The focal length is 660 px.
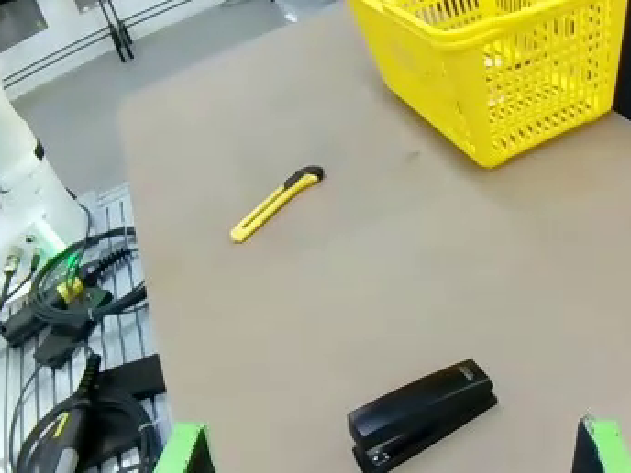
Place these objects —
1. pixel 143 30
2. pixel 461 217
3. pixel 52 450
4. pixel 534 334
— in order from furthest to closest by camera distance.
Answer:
pixel 143 30, pixel 52 450, pixel 461 217, pixel 534 334

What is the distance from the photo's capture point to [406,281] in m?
0.639

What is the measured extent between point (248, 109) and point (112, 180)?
2.047m

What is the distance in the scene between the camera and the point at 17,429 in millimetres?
856

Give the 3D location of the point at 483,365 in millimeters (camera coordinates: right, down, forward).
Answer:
(139, 109, 537)

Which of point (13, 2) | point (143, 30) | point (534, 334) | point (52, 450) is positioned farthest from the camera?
point (143, 30)

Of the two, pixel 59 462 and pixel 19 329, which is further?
pixel 19 329

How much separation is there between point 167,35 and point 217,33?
0.454 m

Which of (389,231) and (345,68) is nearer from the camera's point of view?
(389,231)

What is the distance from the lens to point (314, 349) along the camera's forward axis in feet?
2.006

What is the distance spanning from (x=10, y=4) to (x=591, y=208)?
422.5cm

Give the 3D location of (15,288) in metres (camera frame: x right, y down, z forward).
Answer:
(-0.512, 0.088, 1.053)

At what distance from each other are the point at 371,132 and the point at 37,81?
4.022m

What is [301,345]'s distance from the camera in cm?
61.9

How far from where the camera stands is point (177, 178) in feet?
3.058

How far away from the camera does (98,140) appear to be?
331.0 centimetres

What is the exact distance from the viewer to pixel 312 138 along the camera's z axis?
2.949 ft

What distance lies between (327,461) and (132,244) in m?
0.682

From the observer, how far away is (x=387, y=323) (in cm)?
60.5

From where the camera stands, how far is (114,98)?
3684 mm

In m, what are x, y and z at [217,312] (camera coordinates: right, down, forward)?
(-0.104, 0.080, 0.693)

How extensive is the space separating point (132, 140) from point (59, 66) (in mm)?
3606
